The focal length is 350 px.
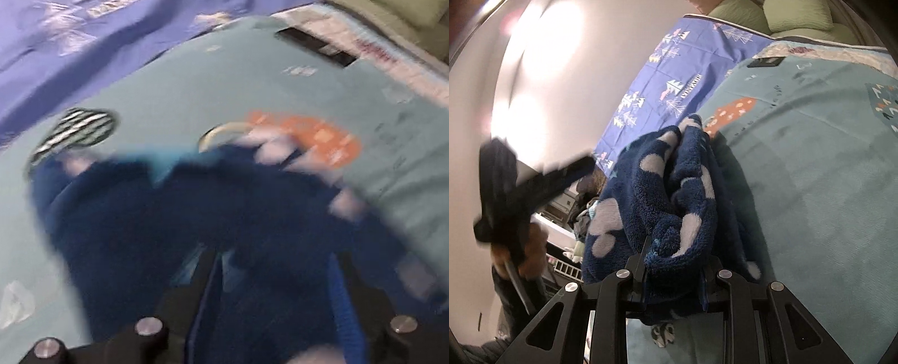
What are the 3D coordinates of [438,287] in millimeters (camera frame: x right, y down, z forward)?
(172, 89, 235)

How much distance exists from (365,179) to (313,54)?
1.092 feet

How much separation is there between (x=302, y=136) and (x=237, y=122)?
79mm

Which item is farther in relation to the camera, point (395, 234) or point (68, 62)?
point (68, 62)

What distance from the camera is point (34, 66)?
0.64m

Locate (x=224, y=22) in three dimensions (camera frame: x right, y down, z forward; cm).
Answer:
(-0.7, -33.9, 68.6)

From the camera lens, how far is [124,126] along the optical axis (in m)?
0.43

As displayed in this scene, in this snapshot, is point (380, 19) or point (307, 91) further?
point (380, 19)

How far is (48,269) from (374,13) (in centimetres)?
93.9

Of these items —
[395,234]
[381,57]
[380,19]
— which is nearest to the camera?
[395,234]

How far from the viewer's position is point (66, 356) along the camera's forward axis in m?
0.07

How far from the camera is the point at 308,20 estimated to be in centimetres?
68.4

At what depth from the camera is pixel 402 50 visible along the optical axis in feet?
2.17

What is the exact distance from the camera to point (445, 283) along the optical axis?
237 mm

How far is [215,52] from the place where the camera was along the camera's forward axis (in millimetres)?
564

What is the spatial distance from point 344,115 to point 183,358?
1.297 feet

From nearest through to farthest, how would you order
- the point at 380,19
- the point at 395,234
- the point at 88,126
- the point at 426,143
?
the point at 395,234
the point at 426,143
the point at 88,126
the point at 380,19

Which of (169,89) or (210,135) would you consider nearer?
(210,135)

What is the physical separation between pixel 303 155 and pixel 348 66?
0.29m

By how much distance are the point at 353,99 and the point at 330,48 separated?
0.620 feet

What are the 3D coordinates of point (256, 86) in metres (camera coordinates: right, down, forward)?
(0.041, -0.130, 0.461)

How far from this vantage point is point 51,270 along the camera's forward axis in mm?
309

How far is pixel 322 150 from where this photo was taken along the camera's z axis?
1.164 ft
